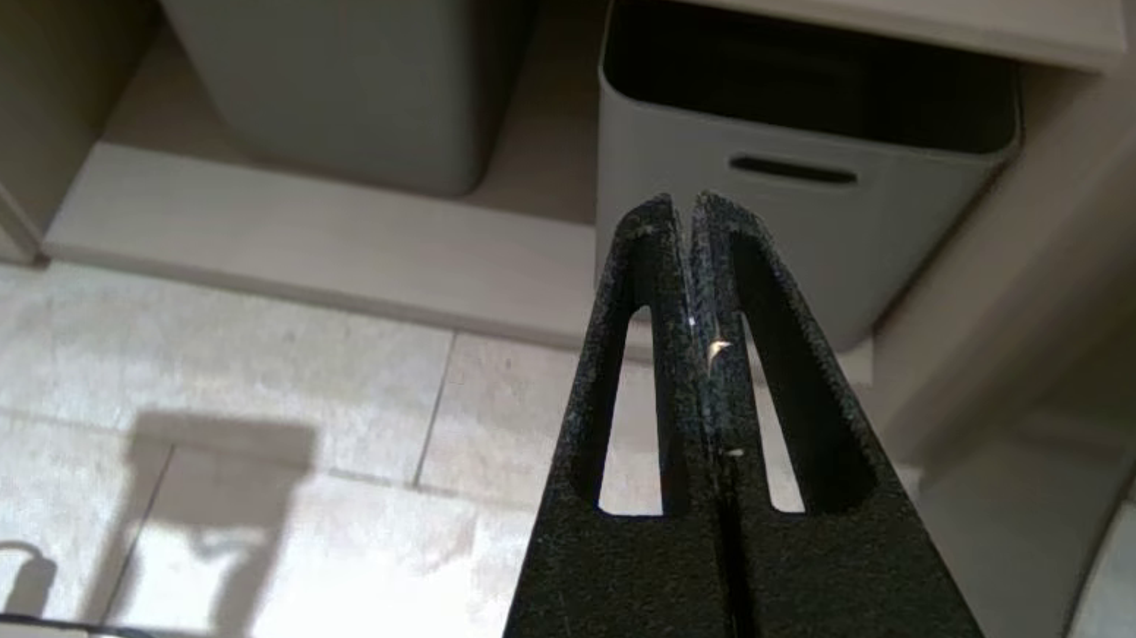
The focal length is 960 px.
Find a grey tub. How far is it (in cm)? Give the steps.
Pixel: (801, 151)
Endpoints: (598, 148), (968, 212)
Apparent size = sqrt((968 - 598)^2 + (212 - 148)^2) = 375 px
Actual size: about 23.7 cm
Distance from the camera = focal length * actual size / apparent size = 960 * 23.7 / 375 = 60.7 cm
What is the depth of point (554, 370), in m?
0.836
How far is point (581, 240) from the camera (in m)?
0.853
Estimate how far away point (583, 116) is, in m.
0.913
